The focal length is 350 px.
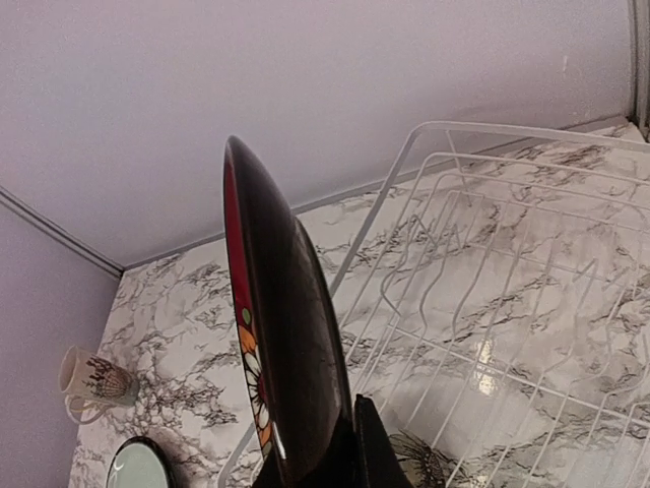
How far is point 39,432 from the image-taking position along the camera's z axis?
57.8cm

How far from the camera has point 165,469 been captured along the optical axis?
1.267 feet

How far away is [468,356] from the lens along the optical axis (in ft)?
0.99

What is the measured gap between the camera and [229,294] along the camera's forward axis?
54.7 cm

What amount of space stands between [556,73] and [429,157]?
203 millimetres

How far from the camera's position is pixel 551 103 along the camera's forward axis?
0.34 m

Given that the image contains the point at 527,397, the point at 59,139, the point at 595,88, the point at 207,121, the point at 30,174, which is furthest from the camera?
the point at 30,174

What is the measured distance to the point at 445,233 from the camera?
38.5cm

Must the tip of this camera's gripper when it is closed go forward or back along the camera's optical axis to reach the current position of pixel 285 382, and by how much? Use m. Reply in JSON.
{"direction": "back", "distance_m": 0.033}

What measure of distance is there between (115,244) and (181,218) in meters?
0.29

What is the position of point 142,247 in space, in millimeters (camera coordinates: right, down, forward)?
(-427, 14, 790)

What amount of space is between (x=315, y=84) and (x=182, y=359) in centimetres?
46.3

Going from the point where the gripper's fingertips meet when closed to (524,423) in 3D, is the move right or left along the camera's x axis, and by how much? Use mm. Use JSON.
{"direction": "right", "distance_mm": 180}

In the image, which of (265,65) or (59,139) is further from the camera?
(59,139)

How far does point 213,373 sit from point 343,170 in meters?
0.35

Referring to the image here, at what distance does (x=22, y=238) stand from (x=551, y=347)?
1062 millimetres

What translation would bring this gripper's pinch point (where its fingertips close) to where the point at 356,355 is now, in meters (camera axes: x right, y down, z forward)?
(0.044, 0.073, 0.276)

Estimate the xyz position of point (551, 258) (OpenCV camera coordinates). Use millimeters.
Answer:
(236, 17, 297)

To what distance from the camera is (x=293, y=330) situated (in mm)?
66

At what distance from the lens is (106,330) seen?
2.481ft

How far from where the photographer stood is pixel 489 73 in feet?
1.09

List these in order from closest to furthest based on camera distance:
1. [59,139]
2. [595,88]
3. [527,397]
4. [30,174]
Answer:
1. [527,397]
2. [595,88]
3. [59,139]
4. [30,174]

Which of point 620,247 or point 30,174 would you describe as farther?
point 30,174

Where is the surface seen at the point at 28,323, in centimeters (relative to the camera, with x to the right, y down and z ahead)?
(-71.3, 20.3, 64.8)

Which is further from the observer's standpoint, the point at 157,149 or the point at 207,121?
the point at 157,149

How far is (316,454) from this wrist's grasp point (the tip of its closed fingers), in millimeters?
36

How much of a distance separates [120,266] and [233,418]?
688 millimetres
